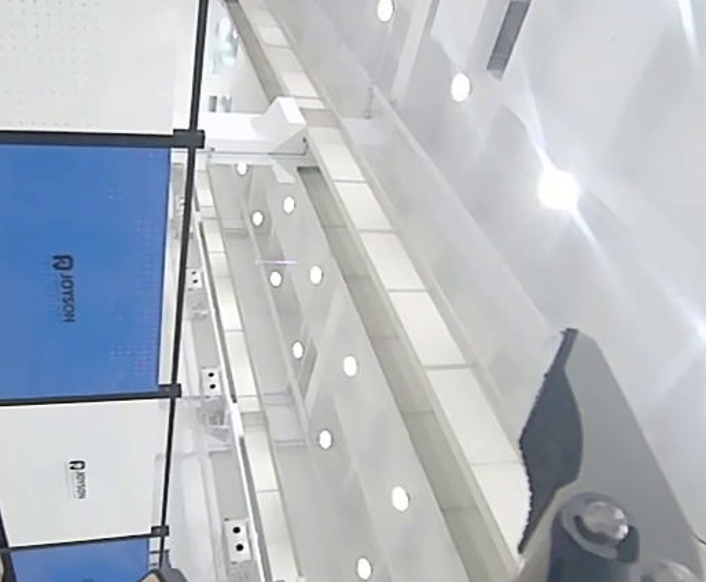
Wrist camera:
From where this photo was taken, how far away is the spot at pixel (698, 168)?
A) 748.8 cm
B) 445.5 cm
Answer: A)
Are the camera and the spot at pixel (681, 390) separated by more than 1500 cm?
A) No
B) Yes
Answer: A)
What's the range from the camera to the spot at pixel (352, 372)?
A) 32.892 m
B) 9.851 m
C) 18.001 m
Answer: B)
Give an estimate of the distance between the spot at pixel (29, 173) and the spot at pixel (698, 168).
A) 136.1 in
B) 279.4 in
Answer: B)
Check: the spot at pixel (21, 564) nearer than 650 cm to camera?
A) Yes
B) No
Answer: A)
